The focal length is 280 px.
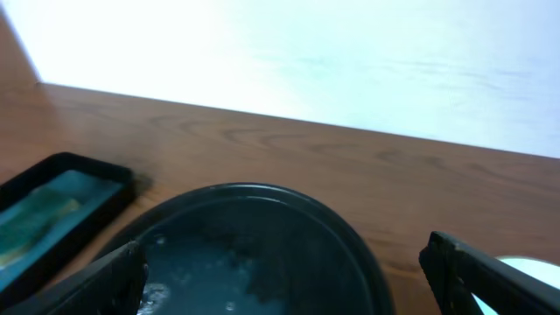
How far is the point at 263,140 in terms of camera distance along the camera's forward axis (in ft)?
1.969

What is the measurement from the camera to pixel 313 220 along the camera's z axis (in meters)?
0.411

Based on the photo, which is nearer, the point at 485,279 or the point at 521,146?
the point at 485,279

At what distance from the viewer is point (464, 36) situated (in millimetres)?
484

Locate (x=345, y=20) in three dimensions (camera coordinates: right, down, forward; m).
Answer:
(0.124, -0.249, 0.518)

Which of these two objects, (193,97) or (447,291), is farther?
(193,97)

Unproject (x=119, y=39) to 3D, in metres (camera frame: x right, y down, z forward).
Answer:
(-0.386, -0.285, 0.688)

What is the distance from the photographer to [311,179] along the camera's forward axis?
49.8 centimetres

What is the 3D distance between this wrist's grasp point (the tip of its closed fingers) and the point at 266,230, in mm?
317

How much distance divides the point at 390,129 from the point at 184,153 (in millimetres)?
439

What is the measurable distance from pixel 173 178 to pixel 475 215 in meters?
0.496

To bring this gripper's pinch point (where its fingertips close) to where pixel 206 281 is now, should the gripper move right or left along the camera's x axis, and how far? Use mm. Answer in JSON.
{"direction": "left", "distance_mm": 87}

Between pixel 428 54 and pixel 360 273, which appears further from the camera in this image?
pixel 428 54

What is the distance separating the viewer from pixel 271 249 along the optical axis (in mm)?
378

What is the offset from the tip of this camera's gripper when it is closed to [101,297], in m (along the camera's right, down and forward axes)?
(-0.046, 0.002, -0.021)

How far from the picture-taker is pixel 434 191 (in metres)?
0.475

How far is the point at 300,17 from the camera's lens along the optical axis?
53.6 centimetres

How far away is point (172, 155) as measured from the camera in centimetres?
56.1

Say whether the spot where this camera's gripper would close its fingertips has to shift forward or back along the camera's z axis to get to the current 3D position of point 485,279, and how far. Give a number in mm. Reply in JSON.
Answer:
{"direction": "back", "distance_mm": 27}

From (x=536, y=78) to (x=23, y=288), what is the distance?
80.8 centimetres

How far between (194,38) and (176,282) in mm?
502

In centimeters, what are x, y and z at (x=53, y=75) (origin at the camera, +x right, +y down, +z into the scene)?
(-66.5, -24.0, 83.5)

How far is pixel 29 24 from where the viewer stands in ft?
2.479

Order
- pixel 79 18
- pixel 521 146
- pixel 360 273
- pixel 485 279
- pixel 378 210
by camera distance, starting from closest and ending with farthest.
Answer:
pixel 485 279 → pixel 360 273 → pixel 378 210 → pixel 521 146 → pixel 79 18

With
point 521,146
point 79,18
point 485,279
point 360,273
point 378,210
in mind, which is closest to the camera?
point 485,279

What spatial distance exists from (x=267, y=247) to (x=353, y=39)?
0.406 meters

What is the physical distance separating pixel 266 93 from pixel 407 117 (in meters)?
0.309
